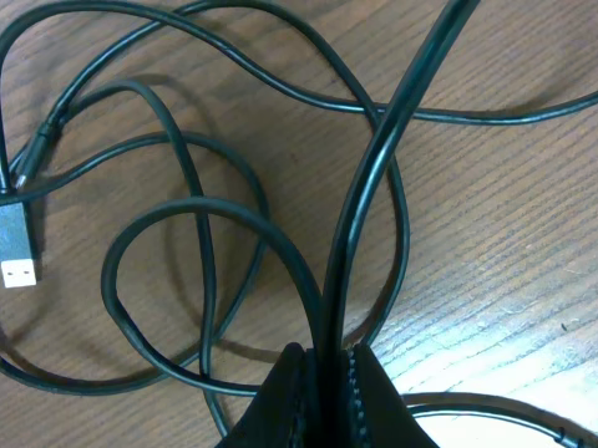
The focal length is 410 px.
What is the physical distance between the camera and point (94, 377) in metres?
0.191

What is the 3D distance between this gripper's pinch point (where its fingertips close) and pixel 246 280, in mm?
91

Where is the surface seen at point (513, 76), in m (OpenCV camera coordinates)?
(0.093, -0.064, 0.168)

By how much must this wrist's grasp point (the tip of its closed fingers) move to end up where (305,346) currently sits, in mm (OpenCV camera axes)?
(-3, 19, 81)

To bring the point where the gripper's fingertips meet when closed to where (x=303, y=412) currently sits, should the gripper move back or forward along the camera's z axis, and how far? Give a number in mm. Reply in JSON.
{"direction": "back", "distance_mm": 18}

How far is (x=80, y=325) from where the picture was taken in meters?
0.194

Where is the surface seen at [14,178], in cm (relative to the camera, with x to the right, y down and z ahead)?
(-13.4, -2.2, 20.0)

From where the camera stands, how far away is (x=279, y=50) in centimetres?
18.7

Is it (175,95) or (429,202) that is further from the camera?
(175,95)

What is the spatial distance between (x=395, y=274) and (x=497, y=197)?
0.055 m

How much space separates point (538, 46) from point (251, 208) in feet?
0.474

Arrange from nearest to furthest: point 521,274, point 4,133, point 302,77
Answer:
point 521,274, point 302,77, point 4,133

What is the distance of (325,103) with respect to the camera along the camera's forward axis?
0.591 feet

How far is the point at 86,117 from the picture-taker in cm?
20.1

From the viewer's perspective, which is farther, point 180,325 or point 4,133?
point 4,133

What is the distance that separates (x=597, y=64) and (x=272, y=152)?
0.146 m

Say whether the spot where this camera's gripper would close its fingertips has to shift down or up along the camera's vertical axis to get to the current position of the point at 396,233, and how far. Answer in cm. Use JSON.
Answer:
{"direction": "up", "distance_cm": 3.0}

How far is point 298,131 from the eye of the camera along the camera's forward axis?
0.600 feet

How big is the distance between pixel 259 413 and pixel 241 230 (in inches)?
4.91

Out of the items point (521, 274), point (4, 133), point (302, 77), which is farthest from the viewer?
point (4, 133)

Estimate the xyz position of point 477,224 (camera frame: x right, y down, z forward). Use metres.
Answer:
(0.076, 0.000, 0.167)

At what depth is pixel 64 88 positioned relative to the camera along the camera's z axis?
204mm

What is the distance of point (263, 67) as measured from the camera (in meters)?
0.188

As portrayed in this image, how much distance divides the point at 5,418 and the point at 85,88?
160 mm

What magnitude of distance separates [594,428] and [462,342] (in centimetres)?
6.2

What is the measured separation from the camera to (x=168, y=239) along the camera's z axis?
0.190 meters
